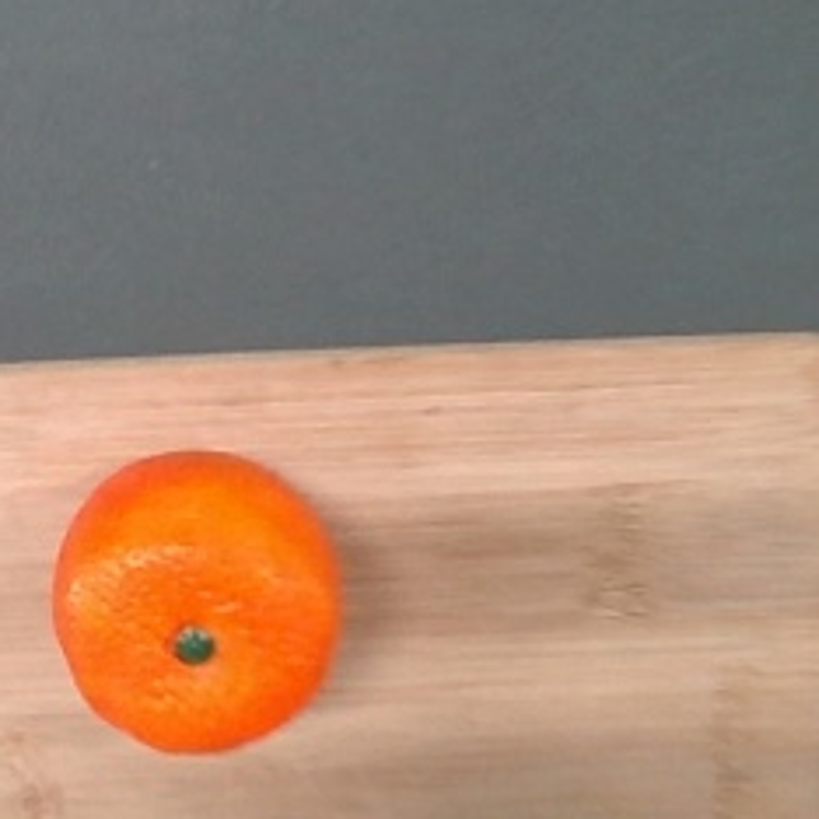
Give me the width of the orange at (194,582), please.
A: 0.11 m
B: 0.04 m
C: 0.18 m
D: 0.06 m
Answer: D
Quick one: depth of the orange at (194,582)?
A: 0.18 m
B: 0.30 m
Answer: B
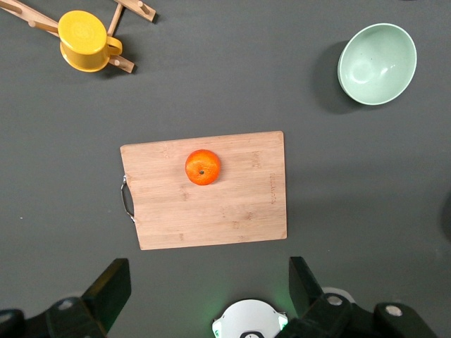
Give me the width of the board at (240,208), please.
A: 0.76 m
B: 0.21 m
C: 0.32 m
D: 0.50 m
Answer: C
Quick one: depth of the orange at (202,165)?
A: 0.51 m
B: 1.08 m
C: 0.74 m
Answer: A
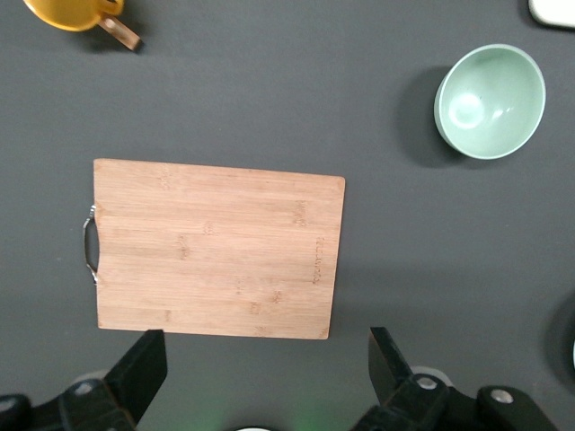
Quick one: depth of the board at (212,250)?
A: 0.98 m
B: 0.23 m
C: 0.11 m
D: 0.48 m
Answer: D
